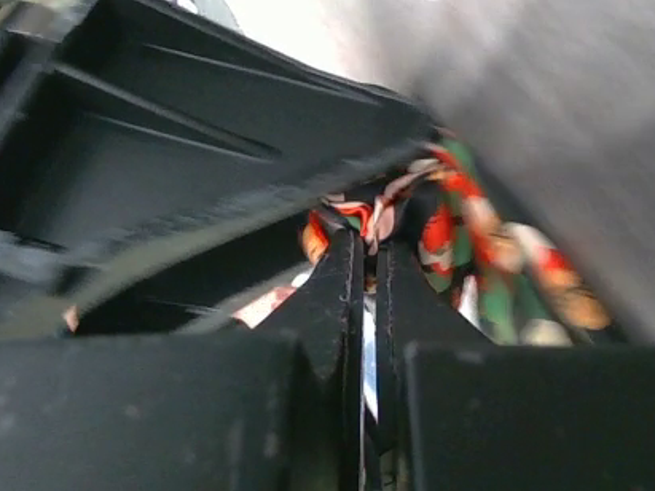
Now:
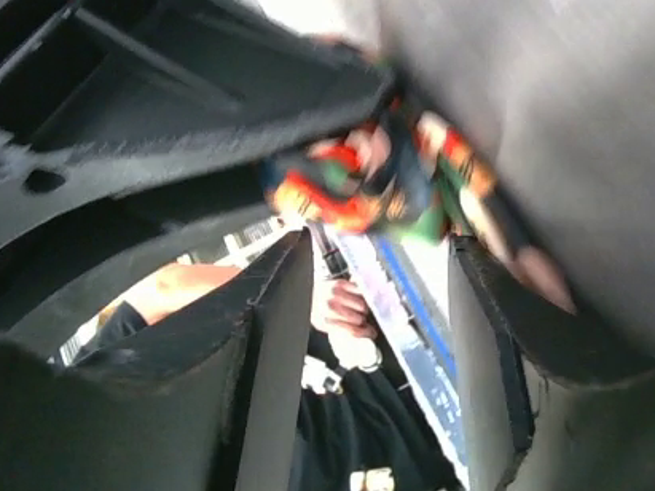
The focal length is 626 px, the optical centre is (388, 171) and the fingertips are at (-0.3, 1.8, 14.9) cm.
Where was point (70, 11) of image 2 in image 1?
[47, 68]
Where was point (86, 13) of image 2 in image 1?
[68, 67]
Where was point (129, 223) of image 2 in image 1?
[135, 310]
